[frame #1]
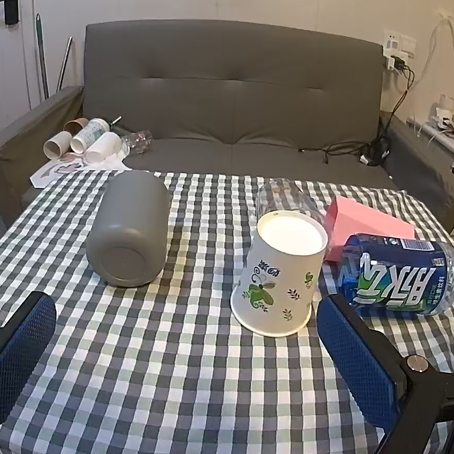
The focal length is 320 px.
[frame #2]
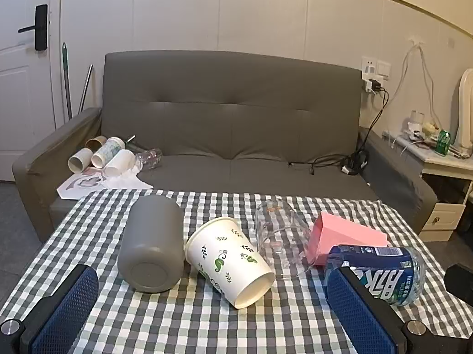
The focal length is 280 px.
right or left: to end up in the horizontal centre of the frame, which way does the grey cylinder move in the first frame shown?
right
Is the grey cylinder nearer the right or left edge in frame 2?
left
